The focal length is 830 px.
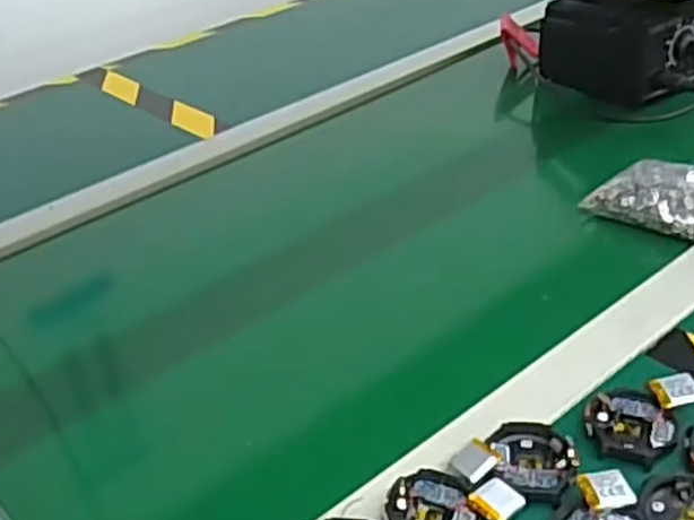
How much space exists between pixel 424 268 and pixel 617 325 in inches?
18.64

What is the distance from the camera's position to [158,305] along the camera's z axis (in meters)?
0.870

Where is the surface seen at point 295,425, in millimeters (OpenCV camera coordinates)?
(-59, 191, 954)

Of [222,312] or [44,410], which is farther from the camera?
[222,312]

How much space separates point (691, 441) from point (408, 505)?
162 mm

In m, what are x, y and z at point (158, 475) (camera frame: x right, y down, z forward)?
(-0.193, 0.221, 0.835)

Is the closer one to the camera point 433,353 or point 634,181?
point 634,181

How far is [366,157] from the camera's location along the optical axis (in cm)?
97.2

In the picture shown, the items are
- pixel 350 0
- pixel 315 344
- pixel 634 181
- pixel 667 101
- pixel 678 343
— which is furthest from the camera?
pixel 350 0

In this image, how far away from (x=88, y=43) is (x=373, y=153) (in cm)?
151.7

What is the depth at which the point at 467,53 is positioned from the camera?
3.240 feet

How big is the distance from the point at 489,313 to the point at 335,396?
226mm

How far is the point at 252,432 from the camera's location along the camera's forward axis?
91.8 cm

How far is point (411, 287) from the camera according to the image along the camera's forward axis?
1.029 metres

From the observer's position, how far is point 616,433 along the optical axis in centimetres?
47.8

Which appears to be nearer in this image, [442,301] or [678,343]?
[678,343]

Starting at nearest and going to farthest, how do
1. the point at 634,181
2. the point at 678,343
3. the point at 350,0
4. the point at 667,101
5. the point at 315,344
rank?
the point at 678,343 < the point at 634,181 < the point at 667,101 < the point at 315,344 < the point at 350,0

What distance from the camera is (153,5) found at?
2.293 meters

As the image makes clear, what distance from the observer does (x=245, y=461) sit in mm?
912

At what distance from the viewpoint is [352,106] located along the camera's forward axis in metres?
0.955

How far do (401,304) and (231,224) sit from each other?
249 millimetres

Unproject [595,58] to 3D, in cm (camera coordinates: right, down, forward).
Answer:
(25.7, -20.9, 89.4)

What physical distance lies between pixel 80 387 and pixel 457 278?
19.00 inches
